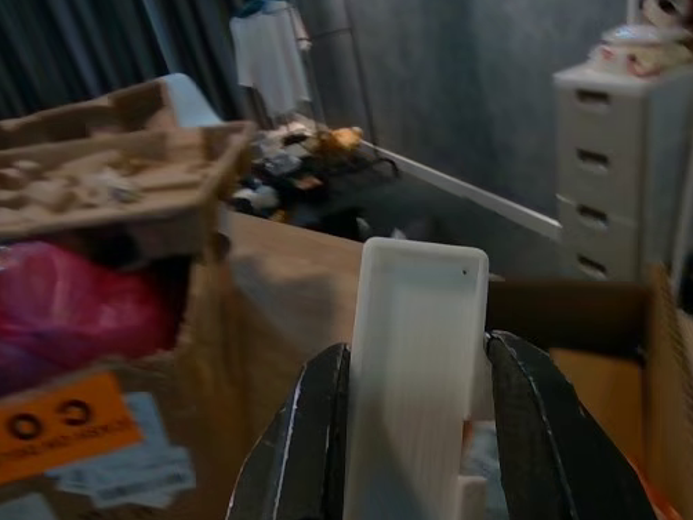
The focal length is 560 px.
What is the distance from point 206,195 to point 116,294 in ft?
0.334

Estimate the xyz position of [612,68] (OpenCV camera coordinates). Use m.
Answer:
(0.561, -0.404, 1.150)

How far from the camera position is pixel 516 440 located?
8.4cm

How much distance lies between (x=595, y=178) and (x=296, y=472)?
1.214 metres

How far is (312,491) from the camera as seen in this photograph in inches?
2.67

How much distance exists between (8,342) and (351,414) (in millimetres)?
357

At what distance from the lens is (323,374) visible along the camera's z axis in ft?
0.297

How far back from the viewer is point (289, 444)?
2.94 inches

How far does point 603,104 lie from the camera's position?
1064mm

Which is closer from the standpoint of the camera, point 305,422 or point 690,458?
point 305,422

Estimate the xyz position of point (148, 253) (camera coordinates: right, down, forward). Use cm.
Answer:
(-15.7, -0.6, 45.3)

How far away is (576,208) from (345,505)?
4.102ft

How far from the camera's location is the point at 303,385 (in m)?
0.087

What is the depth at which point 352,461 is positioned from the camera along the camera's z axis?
0.335 ft

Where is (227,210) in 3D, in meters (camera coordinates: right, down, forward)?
(-0.105, -0.044, 0.505)

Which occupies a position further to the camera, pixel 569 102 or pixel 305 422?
pixel 569 102

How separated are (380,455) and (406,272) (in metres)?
0.035

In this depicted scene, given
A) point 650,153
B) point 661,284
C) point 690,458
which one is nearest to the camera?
point 690,458

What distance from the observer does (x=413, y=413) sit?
0.338 feet

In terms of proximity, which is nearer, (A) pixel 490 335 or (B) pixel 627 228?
(A) pixel 490 335

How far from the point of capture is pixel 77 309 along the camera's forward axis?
0.402m

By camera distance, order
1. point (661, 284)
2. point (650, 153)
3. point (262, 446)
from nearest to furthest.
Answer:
point (262, 446)
point (661, 284)
point (650, 153)

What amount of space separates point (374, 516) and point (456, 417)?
23 mm
